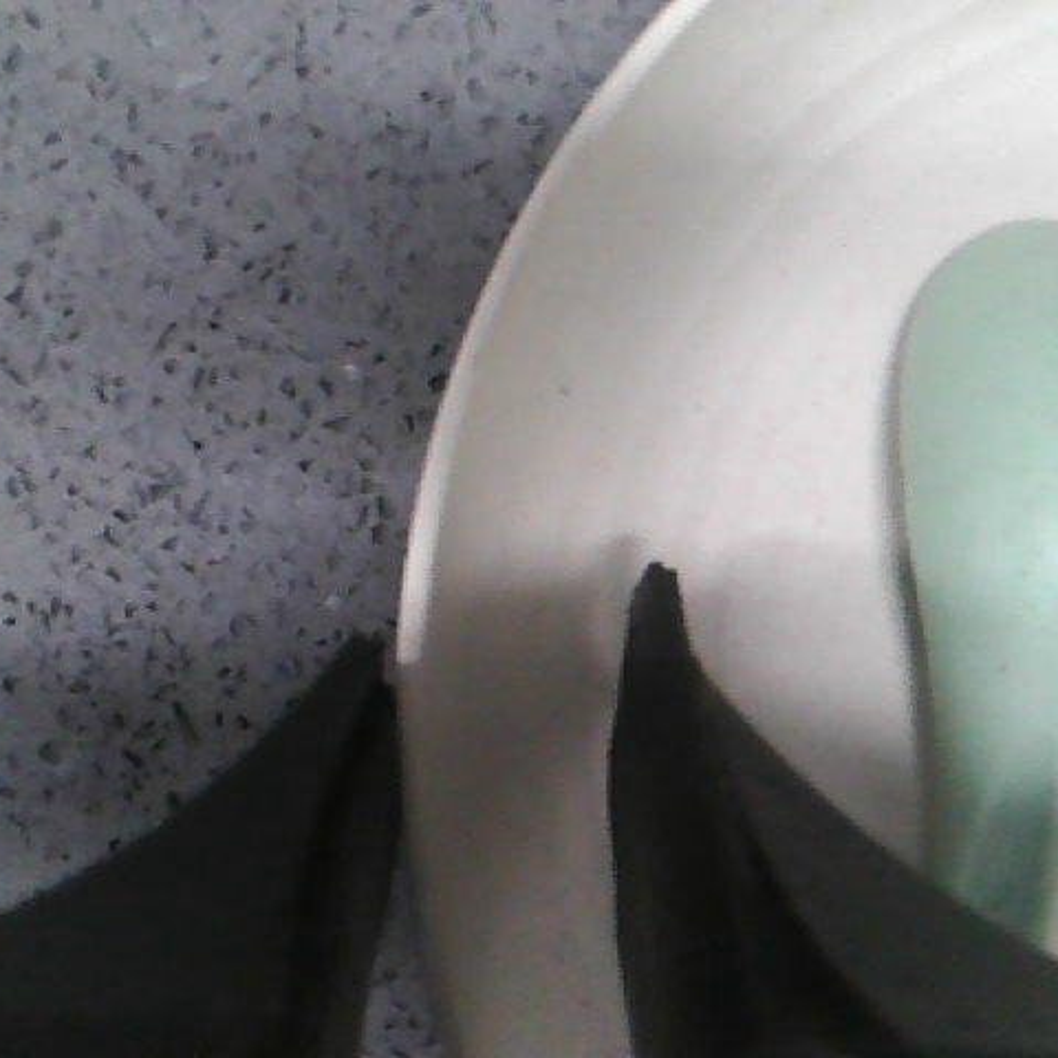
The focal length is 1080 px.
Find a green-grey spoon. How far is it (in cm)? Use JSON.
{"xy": [1050, 395], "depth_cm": 14.2}
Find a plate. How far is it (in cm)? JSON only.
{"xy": [668, 395], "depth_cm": 14.1}
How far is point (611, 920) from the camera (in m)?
0.14
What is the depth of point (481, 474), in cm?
13.2
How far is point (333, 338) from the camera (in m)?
0.14
